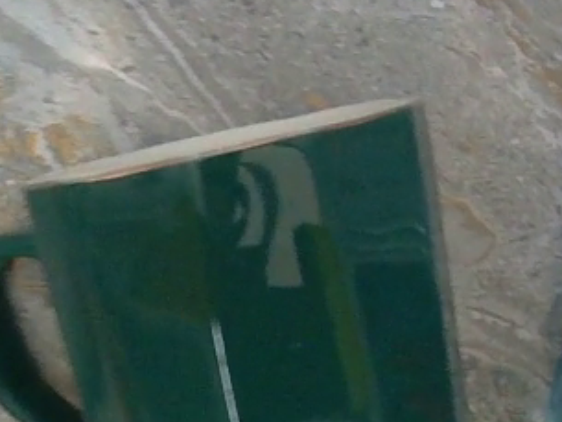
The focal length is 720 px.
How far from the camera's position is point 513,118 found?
21.0cm

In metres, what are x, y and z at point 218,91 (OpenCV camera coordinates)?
(-0.017, -0.033, 0.196)

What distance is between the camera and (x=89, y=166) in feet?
0.624

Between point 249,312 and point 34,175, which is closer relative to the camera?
point 249,312

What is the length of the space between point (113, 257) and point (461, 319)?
12.3 cm

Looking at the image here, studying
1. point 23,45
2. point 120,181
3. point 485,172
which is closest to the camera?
point 120,181

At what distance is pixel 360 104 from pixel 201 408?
110 mm

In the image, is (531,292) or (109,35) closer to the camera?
(109,35)

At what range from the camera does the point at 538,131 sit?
212 mm

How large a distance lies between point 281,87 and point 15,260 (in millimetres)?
86

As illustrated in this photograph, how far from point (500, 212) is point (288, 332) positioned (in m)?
0.113

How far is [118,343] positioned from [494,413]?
0.428 ft

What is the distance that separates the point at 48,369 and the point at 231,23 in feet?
0.349

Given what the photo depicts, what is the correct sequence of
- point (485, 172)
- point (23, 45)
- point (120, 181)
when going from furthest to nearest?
point (485, 172) → point (23, 45) → point (120, 181)

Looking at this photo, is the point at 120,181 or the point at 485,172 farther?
the point at 485,172

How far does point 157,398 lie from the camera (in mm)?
122

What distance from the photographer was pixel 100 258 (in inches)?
4.74

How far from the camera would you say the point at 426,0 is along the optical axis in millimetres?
205

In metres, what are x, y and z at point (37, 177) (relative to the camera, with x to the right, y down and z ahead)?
(-0.066, -0.009, 0.189)

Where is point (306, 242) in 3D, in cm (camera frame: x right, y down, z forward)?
(0.4, 0.5, 11.7)

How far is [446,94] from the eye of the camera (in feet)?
0.679

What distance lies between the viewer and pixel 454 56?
0.678 ft

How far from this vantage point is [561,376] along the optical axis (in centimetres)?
21.1
